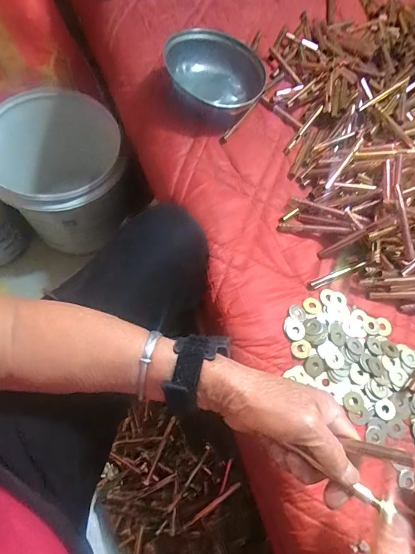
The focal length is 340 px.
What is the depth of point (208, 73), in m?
0.435
